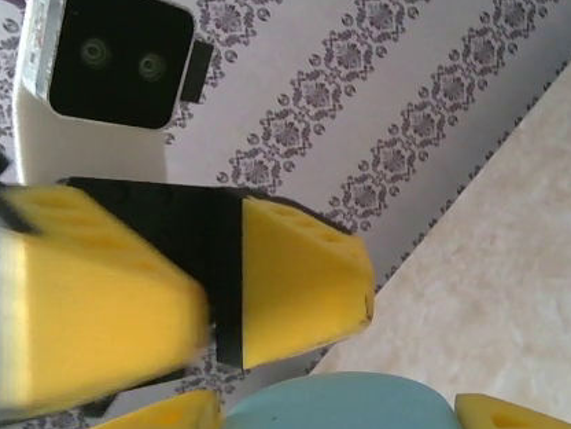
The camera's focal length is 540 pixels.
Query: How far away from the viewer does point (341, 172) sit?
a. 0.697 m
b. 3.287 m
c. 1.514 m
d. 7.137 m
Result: a.
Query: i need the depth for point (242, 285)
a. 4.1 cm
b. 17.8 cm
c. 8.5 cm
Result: b.
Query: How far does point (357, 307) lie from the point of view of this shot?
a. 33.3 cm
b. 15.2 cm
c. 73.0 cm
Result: b.
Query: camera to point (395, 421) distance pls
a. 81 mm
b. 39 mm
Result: a.
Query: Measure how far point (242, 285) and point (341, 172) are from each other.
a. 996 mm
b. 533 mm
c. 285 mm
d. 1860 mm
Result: b.
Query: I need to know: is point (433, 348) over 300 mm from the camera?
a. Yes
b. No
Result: a.
